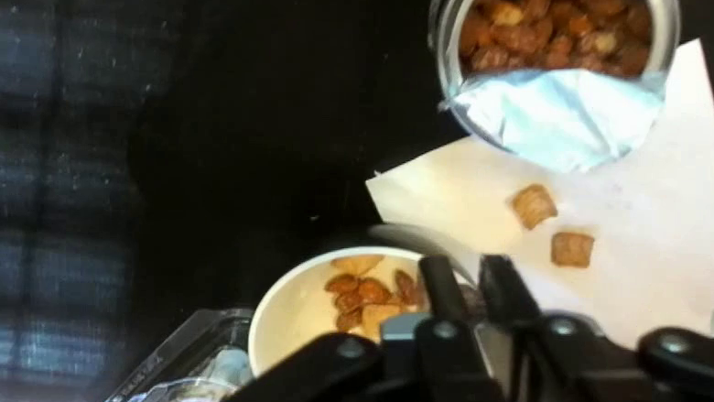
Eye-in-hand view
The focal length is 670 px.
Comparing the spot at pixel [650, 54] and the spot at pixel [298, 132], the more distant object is the spot at pixel [298, 132].
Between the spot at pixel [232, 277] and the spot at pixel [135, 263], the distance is 5.4 cm.
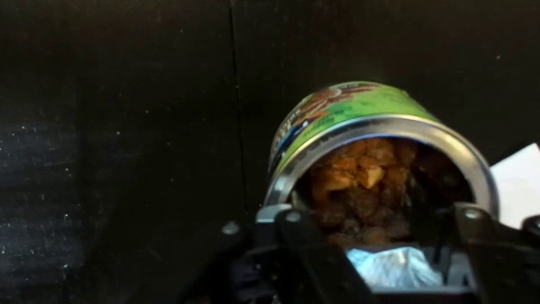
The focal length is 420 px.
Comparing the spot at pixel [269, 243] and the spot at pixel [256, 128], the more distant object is the spot at pixel [256, 128].
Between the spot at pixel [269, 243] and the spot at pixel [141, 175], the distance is 11.8 cm.
